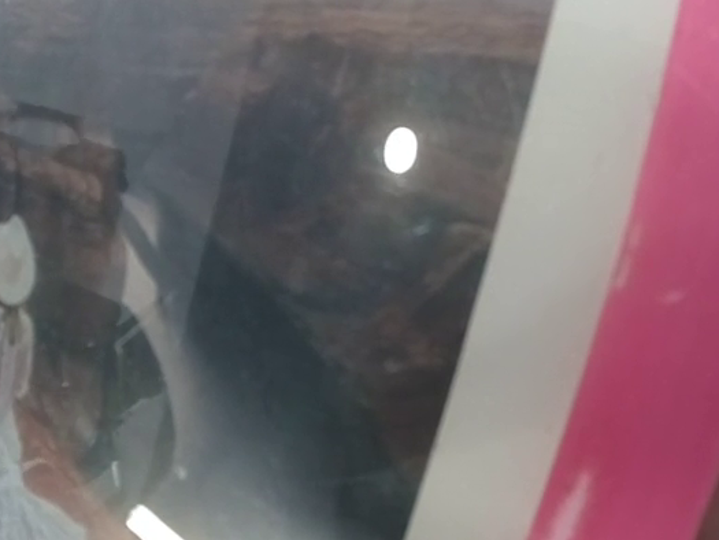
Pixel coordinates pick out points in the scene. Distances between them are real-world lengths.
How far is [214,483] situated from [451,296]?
0.072 metres

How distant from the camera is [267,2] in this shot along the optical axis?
15.4cm

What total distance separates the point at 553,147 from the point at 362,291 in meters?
0.045

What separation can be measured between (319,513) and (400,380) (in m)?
0.033

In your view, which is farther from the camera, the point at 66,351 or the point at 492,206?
the point at 66,351

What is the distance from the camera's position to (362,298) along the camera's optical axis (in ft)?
0.439

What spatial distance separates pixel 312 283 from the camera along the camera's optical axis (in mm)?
141

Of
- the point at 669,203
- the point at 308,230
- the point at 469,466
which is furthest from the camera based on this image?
the point at 308,230

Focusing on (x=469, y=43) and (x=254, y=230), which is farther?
(x=254, y=230)

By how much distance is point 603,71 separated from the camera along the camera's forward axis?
0.353ft

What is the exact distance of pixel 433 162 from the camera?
128 mm

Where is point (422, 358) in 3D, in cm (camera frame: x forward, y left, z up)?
(12.6, -1.1, -1.6)

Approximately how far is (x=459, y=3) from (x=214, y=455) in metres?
0.109

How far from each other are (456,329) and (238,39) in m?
0.087

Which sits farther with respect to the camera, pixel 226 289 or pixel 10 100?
pixel 10 100

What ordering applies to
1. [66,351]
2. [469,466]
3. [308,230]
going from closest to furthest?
[469,466] → [308,230] → [66,351]

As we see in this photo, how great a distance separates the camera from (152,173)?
0.560ft

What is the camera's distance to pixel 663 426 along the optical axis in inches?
3.53

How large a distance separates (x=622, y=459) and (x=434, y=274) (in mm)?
48

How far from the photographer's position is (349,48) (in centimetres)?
14.1

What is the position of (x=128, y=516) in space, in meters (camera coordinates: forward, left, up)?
(0.170, 0.060, -0.064)

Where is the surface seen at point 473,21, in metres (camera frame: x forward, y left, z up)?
(0.125, -0.021, 0.046)

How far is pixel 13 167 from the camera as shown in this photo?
0.606 feet
